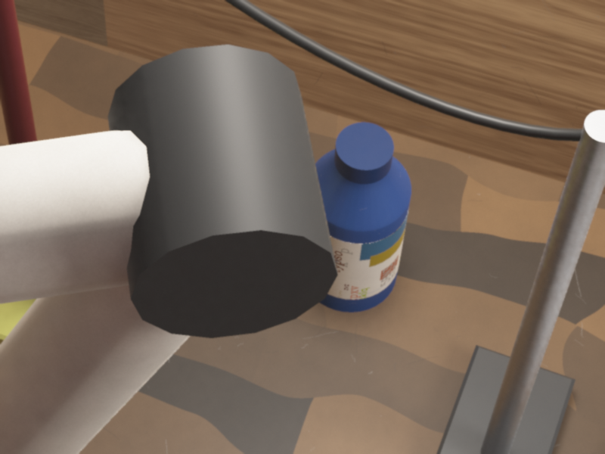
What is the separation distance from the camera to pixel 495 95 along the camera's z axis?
1349 millimetres

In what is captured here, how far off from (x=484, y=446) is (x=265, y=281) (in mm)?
370

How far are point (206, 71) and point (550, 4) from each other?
75.4cm

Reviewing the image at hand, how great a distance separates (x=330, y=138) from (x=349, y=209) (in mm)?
150

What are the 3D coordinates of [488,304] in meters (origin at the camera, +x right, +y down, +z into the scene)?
(0.106, 0.044, 0.940)

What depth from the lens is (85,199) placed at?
0.514 m

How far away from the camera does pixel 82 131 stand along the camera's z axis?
0.993 meters

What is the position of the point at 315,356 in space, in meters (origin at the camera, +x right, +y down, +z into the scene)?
(0.007, 0.073, 0.917)

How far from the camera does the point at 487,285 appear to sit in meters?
0.947

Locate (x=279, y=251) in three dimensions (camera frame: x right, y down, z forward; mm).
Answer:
(-7, 8, 508)

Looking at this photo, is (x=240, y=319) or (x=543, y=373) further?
(x=543, y=373)

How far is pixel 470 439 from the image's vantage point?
0.878 meters

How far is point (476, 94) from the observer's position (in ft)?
4.447

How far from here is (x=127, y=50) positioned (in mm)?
1467

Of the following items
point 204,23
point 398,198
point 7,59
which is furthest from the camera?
point 204,23

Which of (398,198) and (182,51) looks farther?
(398,198)

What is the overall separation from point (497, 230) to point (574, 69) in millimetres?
361

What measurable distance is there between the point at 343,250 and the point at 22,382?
304mm

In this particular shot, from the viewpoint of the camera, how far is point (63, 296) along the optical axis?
0.576 metres

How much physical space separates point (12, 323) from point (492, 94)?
570 millimetres

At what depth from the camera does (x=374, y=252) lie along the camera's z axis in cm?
88.1

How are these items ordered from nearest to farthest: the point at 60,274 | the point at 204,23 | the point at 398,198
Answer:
1. the point at 60,274
2. the point at 398,198
3. the point at 204,23
